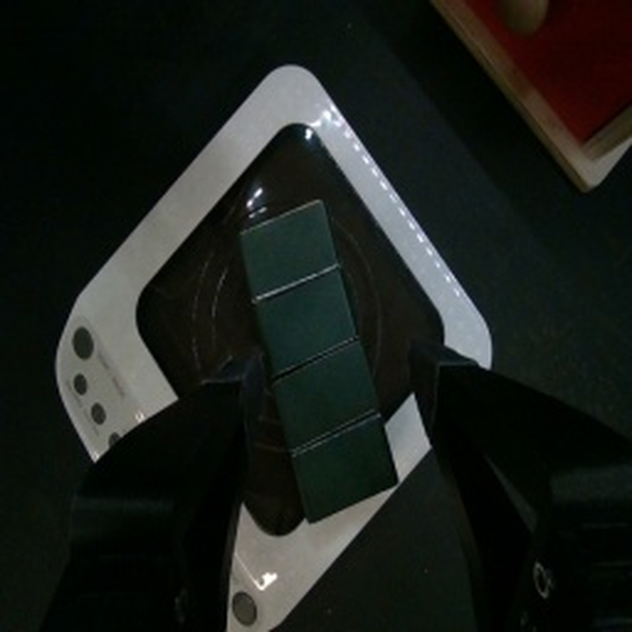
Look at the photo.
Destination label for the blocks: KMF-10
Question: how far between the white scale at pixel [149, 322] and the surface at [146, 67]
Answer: 11.5 cm.

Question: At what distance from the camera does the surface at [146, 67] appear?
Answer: 22.3 cm.

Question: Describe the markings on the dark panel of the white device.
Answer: The dark panel has faint curved lines that look like parts of concentric circles.

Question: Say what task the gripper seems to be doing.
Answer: It seems to be picking up or placing green blocks on the white device with the dark panel.

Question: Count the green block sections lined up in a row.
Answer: There are four green block sections in the row.

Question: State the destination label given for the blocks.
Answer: KMF-10

